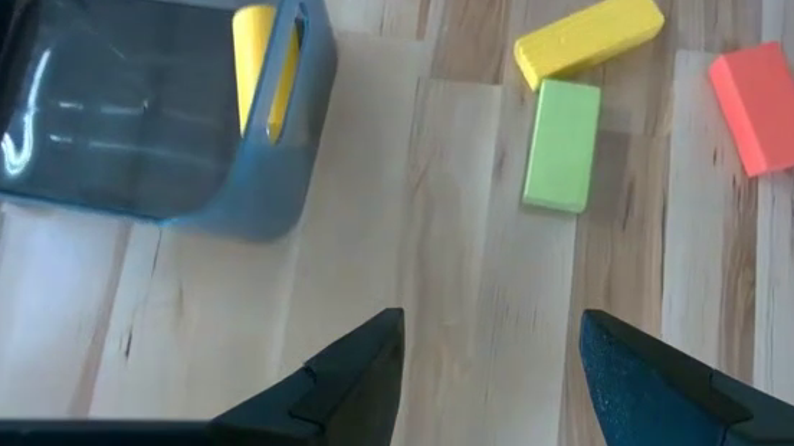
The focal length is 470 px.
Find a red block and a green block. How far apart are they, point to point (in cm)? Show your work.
Red block: at (760, 97), depth ≈ 22.0 cm
Green block: at (561, 154), depth ≈ 22.0 cm
Difference across the image ≈ 10.0 cm
Depth difference = 22.0 − 22.0 = 0.0 cm
Distance = √(difference across the image² + depth difference²) = √(10.0² + 0.0²) = 10.0 cm
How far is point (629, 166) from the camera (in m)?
0.230
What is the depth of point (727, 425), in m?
0.061
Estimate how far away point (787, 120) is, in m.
0.218
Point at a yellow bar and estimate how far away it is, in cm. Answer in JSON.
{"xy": [616, 25], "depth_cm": 22.8}
